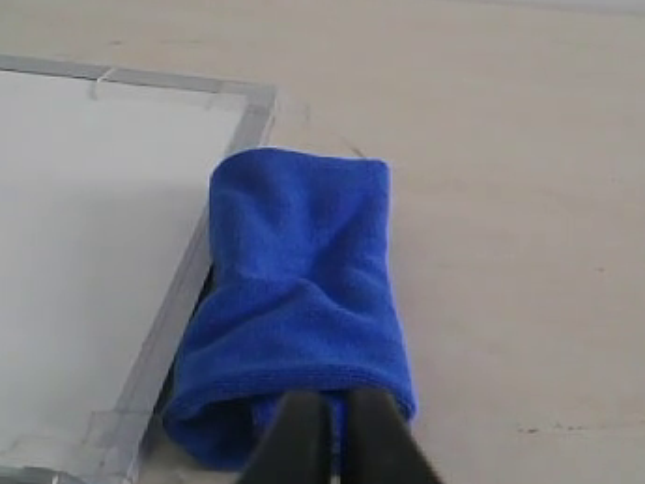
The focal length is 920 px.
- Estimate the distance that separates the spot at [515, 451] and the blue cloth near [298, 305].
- 9.6 cm
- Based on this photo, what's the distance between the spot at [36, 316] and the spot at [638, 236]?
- 27.9 cm
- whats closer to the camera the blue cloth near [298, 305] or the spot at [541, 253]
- the blue cloth near [298, 305]
